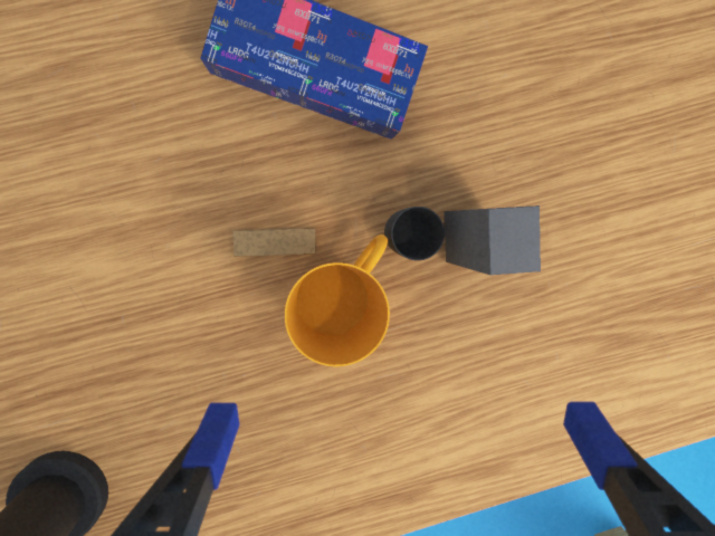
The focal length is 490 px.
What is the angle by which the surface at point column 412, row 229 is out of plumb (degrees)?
90 deg.
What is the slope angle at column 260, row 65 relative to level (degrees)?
0 deg.
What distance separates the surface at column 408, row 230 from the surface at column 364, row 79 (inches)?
6.0 inches.
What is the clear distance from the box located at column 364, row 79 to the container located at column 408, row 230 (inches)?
2.8 inches.
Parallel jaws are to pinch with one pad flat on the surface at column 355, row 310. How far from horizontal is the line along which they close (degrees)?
90 deg.
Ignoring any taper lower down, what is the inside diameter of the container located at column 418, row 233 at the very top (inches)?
1.9 inches.
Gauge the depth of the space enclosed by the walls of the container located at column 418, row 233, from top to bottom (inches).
1.8 inches.
